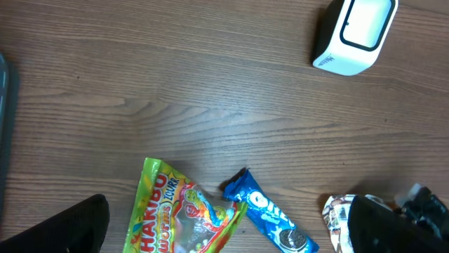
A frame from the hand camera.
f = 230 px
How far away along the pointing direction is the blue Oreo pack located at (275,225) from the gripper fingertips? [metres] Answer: approximately 0.178 metres
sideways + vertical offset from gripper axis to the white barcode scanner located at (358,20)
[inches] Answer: 8.0 inches right, 2.7 inches up
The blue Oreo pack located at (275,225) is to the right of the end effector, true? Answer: yes
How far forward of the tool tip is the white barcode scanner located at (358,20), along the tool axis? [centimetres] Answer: approximately 31.2 centimetres
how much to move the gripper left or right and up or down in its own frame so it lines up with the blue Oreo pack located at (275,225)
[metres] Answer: 0.077 metres right, 0.217 metres down
